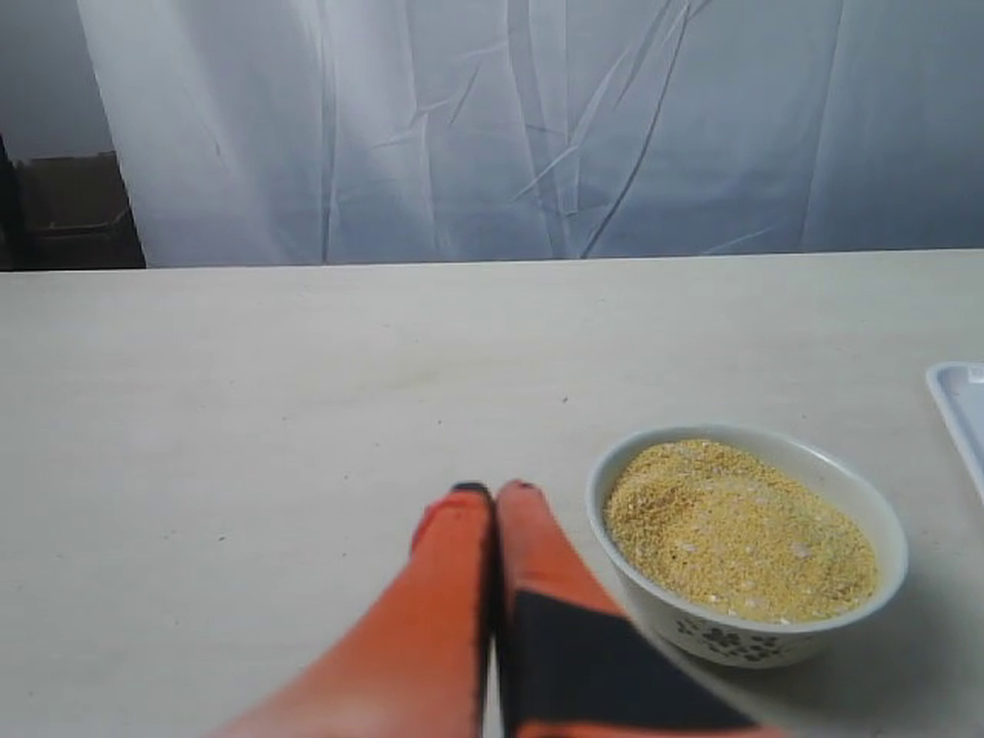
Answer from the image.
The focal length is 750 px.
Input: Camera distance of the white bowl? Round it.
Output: 28 centimetres
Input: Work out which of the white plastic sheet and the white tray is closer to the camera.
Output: the white tray
